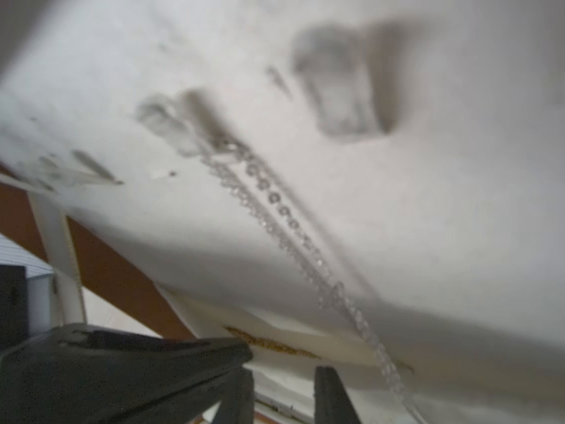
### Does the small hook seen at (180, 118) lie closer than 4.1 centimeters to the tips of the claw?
nope

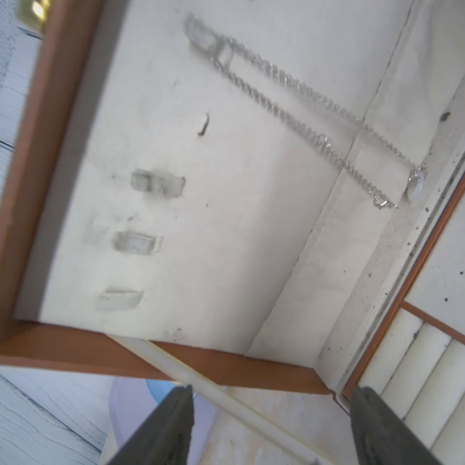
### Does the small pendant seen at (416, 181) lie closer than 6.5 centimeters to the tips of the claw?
nope

